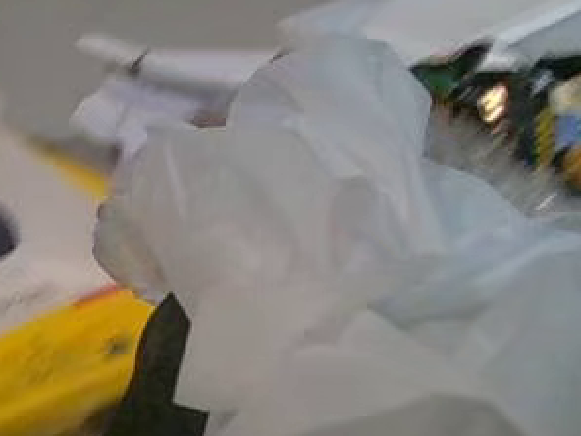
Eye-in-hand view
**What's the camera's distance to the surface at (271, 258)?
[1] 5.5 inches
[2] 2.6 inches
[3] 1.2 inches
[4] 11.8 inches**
[2] 2.6 inches

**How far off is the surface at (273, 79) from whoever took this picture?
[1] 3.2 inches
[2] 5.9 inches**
[1] 3.2 inches

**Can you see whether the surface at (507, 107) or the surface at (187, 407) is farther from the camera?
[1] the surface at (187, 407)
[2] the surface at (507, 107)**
[2] the surface at (507, 107)

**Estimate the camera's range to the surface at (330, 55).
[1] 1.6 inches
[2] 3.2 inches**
[2] 3.2 inches

